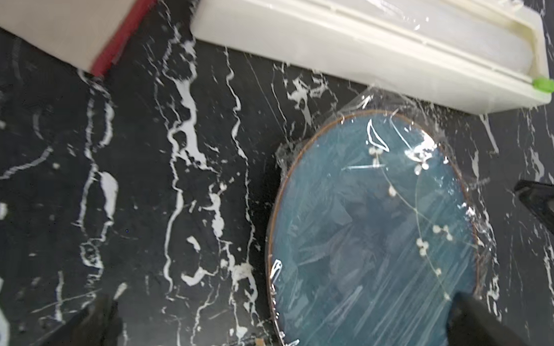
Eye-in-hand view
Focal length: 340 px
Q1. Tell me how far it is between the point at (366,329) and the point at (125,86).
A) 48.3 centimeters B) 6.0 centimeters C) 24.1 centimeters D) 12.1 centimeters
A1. C

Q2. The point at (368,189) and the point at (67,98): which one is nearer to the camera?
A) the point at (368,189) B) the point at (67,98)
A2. B

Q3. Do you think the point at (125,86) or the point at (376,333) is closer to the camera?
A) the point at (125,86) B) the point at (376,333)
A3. A

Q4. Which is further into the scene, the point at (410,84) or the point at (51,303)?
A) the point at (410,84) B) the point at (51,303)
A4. A

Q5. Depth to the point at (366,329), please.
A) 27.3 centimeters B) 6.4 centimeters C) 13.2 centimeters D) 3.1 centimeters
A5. A

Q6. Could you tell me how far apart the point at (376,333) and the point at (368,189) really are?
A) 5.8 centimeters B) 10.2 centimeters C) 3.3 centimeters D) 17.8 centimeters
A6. B

